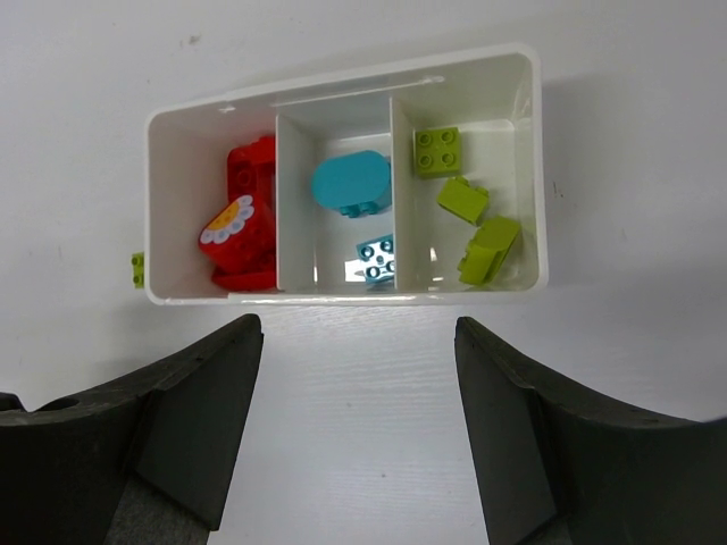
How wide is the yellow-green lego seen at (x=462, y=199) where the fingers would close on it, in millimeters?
My estimate is 22 millimeters.
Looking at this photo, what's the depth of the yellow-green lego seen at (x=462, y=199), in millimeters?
Roughly 304 millimeters.
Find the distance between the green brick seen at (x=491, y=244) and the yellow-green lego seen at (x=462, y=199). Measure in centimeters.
About 4 centimeters.
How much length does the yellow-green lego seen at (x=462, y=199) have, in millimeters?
32 millimeters end to end.
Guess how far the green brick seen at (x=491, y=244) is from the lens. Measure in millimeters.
The green brick seen at (x=491, y=244) sits about 284 millimeters away.
